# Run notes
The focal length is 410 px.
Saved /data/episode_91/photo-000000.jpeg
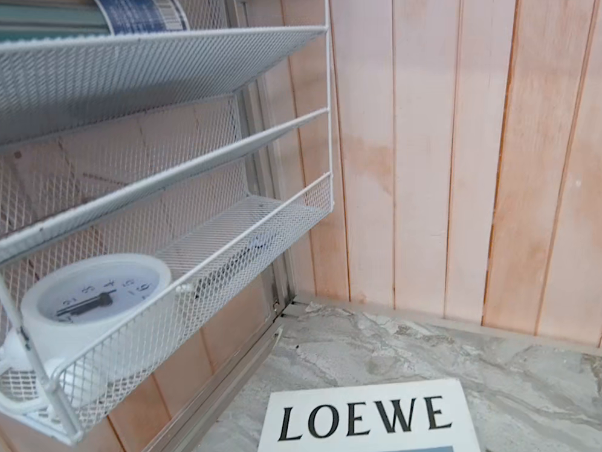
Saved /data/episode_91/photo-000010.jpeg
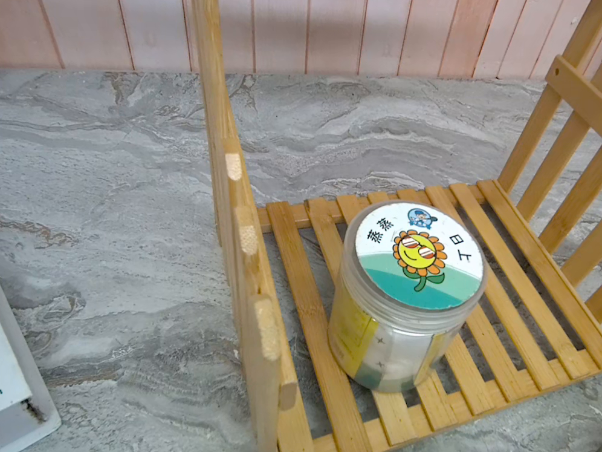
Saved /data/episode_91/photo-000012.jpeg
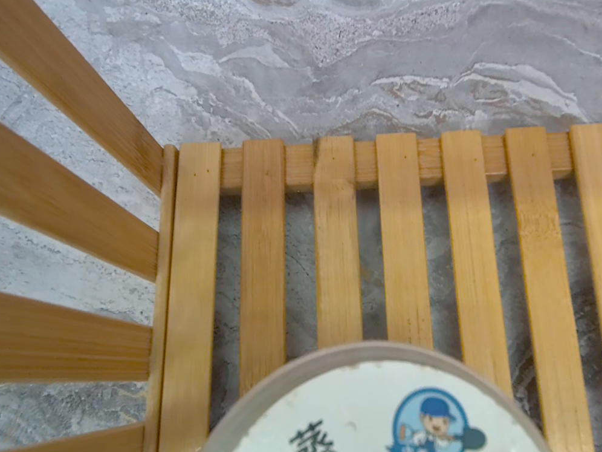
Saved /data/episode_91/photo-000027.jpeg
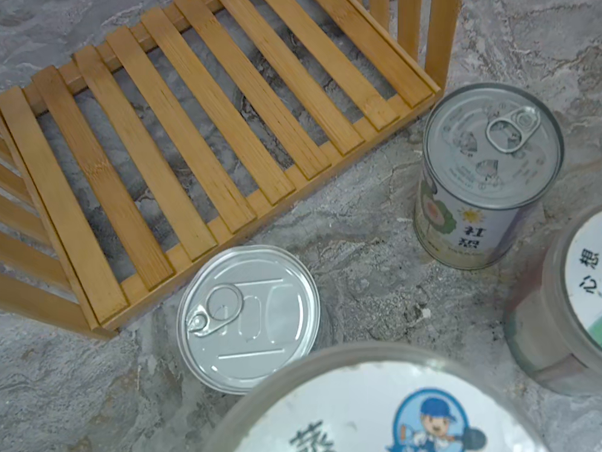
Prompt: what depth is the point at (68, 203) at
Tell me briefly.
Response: Somewhere near 31.8 centimeters.

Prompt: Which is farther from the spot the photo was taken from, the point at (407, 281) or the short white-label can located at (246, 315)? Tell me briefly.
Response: the point at (407, 281)

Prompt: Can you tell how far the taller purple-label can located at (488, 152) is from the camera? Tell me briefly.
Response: Estimated at 20.4 centimeters.

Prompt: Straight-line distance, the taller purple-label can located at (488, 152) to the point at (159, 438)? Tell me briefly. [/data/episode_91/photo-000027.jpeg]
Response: Looks like 25.0 centimeters.

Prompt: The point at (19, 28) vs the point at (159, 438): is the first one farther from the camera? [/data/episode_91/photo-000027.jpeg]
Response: Yes.

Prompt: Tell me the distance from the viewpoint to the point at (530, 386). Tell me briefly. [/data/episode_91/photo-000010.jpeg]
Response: Somewhere near 25.7 centimeters.

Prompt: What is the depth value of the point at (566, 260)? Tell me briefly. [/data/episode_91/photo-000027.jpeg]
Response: Roughly 16.6 centimeters from the viewpoint.

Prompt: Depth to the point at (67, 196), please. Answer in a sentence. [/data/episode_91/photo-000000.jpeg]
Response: It's 34.1 centimeters away.

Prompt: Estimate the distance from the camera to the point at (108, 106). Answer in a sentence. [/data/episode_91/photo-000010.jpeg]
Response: I'd estimate 46.3 centimeters.

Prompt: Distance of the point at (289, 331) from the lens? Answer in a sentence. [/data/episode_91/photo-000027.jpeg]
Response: The point at (289, 331) sits about 21.0 centimeters away.

